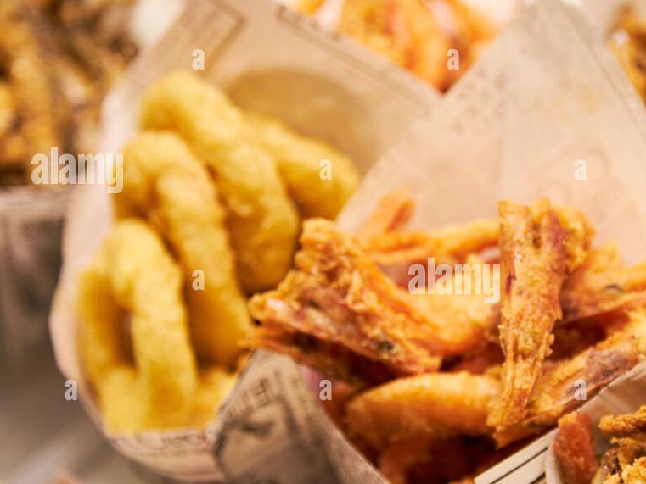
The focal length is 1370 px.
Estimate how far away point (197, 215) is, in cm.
37.1
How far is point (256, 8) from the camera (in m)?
0.413
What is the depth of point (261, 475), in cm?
39.3
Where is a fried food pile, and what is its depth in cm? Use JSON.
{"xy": [465, 337], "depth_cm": 33.9}
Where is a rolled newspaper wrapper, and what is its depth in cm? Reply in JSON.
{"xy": [464, 175], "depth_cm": 38.1}
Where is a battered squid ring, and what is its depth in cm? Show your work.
Location: (190, 237)
Endpoints: (146, 131), (234, 363)
Size in the image = √((234 − 146)² + (363 − 131)²) = 248 px
Real size ≈ 6.8 cm
Depth = focal length × real size / size in the image = 1370 × 6.8 / 248 = 37.6 cm
